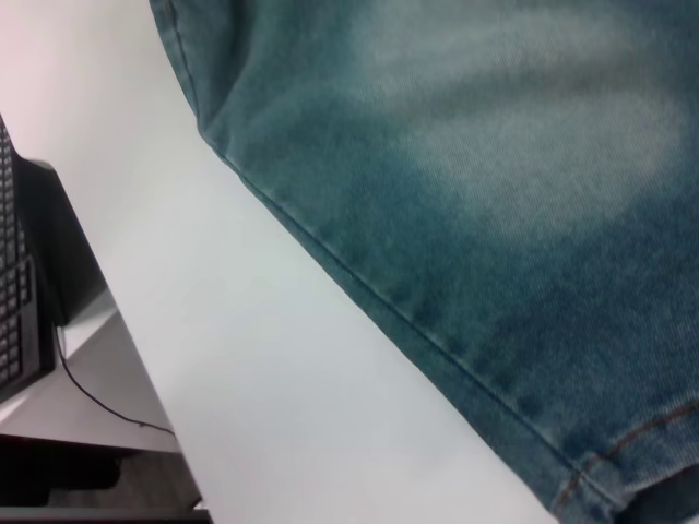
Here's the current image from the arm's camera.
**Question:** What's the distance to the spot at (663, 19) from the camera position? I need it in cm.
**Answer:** 25.2 cm.

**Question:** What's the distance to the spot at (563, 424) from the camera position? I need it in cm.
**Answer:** 22.4 cm.

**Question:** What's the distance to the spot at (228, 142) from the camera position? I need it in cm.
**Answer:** 35.3 cm.

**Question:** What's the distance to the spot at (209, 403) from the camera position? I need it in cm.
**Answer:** 31.4 cm.

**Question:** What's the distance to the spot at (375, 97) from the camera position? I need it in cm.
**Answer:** 31.5 cm.

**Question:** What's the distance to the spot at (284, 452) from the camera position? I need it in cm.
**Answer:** 28.4 cm.

